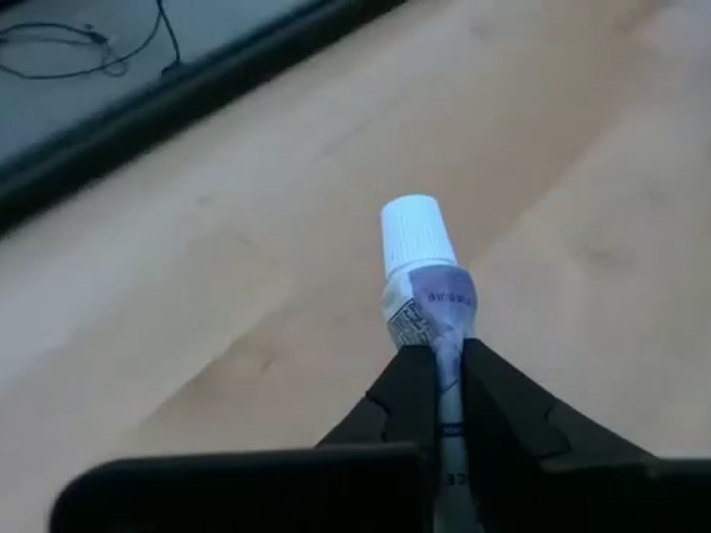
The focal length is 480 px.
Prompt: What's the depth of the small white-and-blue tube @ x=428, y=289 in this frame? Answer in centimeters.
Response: ~10.5 cm.

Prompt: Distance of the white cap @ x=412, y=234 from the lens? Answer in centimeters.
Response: ~11.8 cm.

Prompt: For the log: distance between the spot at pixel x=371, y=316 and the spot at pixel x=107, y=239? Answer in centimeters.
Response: ~11.4 cm.

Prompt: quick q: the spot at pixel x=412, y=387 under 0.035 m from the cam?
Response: No.

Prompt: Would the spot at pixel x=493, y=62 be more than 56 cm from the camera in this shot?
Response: No.

